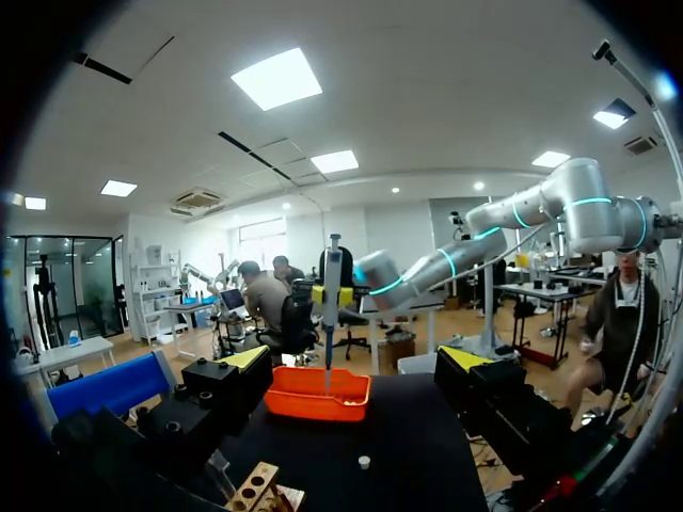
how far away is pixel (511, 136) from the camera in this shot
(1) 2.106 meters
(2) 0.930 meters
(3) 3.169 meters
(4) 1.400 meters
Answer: 1
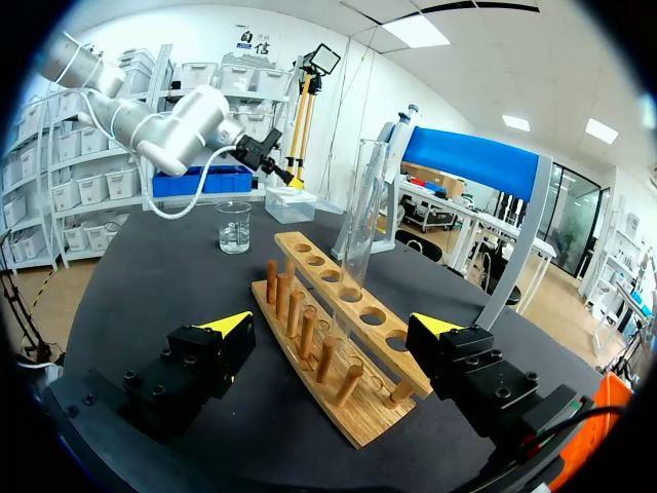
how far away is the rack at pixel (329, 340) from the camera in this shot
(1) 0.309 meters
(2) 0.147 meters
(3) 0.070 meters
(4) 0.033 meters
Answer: 2
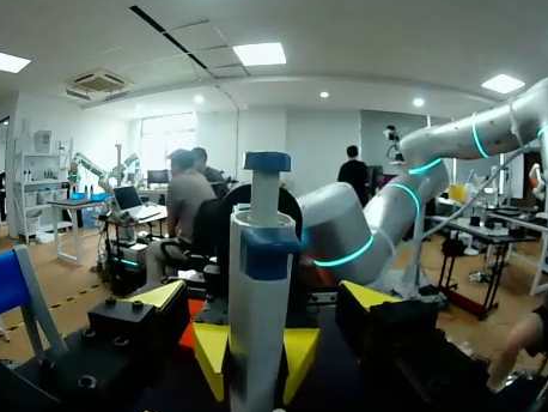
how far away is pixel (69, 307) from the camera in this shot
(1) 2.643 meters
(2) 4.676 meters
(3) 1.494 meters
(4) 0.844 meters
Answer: 3
